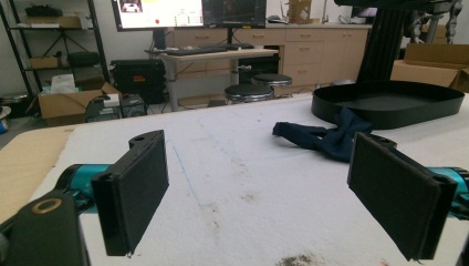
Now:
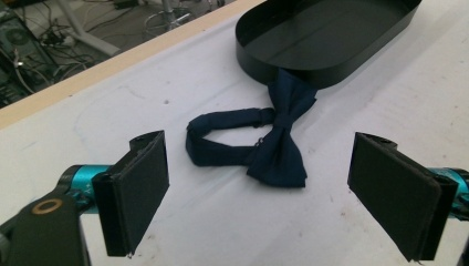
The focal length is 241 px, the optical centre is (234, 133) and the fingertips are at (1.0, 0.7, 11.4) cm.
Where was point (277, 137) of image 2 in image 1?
[339, 134]
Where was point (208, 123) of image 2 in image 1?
[290, 126]
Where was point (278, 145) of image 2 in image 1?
[340, 138]
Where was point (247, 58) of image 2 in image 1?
[319, 102]
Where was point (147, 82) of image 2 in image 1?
[247, 112]
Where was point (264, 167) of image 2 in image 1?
[329, 146]
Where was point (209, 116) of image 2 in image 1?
[291, 124]
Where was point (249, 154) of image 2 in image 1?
[318, 140]
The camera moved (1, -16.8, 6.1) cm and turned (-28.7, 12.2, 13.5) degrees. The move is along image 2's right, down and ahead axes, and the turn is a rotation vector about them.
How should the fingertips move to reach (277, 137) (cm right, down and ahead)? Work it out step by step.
Match in image 1: (339, 134)
Lens distortion: small
Corrected for the turn = (339, 134) rotated by (28.7, -12.2, -13.5) degrees = (275, -14)
Parallax in y = -14 - 137 = -151 px
Pixels from centre = -14 - 133 = -147 px
Depth = (focal length · move down - pixels from centre · move ahead) / parallax = (241 · (-16.8) - (-147) · 6.1) / (-151) = (-4048.8 - (-896.7)) / (-151) = -3152.1 / (-151) = 20.9 cm
Right of the camera = (x - centre x) · depth / focal length = (277 - 234) · 20.9 / 241 = 3.7 cm
Down from the camera = (y - centre y) · depth / focal length = (137 - 133) · 20.9 / 241 = 0.3 cm
From the fingertips = (right, down, depth) - fingertips = (3.7, 0.3, 20.9) - (1.0, 0.7, 11.4) = (2.7, -0.4, 9.5) cm
Between the fingers? no
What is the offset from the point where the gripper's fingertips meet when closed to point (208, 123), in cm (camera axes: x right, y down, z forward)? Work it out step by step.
Match in image 1: (290, 126)
Lens distortion: small
Corrected for the turn = (290, 126) rotated by (28.7, -12.2, -13.5) degrees = (222, -15)
Parallax in y = -15 - 123 = -138 px
Pixels from centre = -15 - 133 = -148 px
Depth = (focal length · move down - pixels from centre · move ahead) / parallax = (241 · (-16.8) - (-148) · 6.1) / (-138) = (-4048.8 - (-902.8)) / (-138) = -3146 / (-138) = 22.8 cm
Right of the camera = (x - centre x) · depth / focal length = (208 - 234) · 22.8 / 241 = -2.5 cm
Down from the camera = (y - centre y) · depth / focal length = (123 - 133) · 22.8 / 241 = -0.9 cm
From the fingertips = (right, down, depth) - fingertips = (-2.5, -0.9, 22.8) - (1.0, 0.7, 11.4) = (-3.5, -1.6, 11.4) cm
Between the fingers? no
